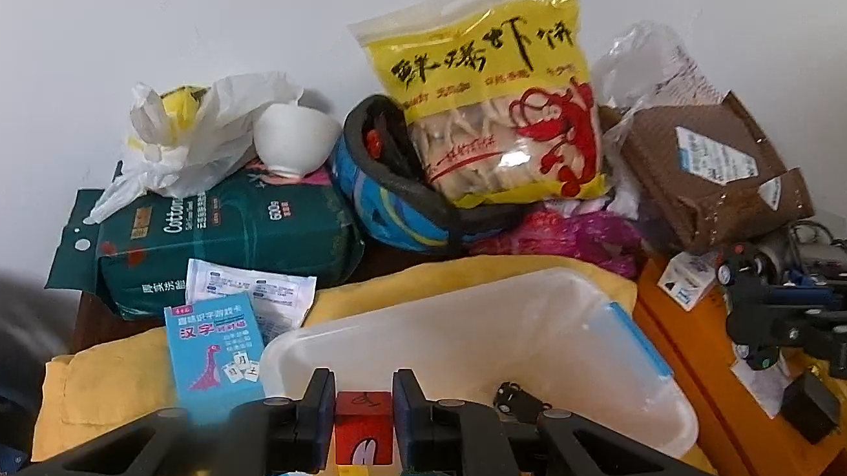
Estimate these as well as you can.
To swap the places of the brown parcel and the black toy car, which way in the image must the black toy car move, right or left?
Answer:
right
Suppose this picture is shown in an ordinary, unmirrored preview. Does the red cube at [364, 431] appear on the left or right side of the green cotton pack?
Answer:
right
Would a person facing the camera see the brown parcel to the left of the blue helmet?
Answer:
yes
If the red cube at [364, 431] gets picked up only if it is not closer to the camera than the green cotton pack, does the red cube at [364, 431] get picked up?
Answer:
no
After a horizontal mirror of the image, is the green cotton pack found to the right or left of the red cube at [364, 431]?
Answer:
right
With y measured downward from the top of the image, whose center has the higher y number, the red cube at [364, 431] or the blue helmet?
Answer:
the red cube
